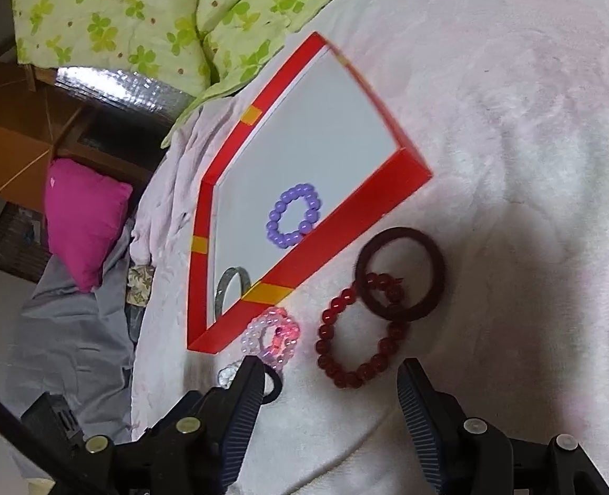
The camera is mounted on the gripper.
Operator: What's nearer the camera in this picture, the point at x=367, y=41 or the point at x=278, y=412? Reply in plain English.
Robot: It looks like the point at x=278, y=412 is nearer.
Operator: The point at x=272, y=292 further away than the point at x=170, y=353?
Robot: nope
Operator: Measure how far the point at x=556, y=223 and the point at x=124, y=192 are from each other. (in metres) Reply in plain English.
Robot: ~0.971 metres
